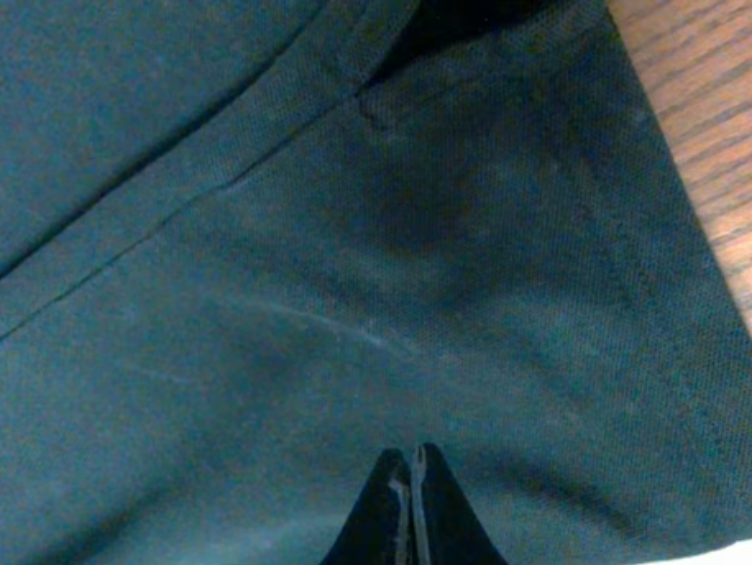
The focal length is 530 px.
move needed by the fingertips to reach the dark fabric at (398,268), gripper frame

left by 2 millimetres; up by 20 millimetres; forward by 54 millimetres

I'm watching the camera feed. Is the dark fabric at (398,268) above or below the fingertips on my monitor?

above

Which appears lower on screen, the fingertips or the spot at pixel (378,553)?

the spot at pixel (378,553)

